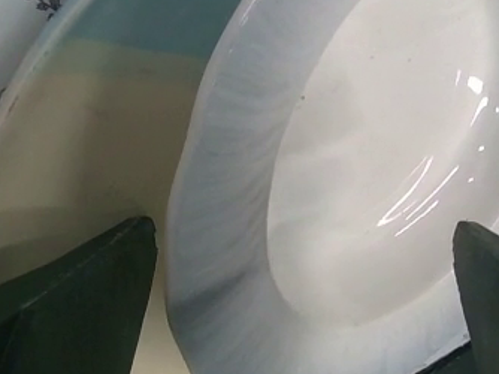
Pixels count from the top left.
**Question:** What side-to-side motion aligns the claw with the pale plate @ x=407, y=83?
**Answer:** right 1.2 inches

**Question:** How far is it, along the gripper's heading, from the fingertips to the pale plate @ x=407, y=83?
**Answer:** approx. 2.1 inches

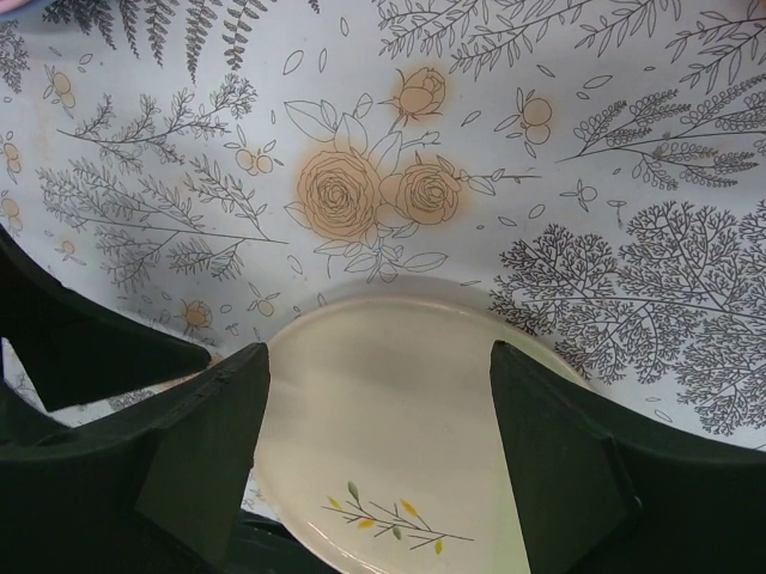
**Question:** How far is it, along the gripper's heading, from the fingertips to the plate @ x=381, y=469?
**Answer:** approx. 0.6 inches

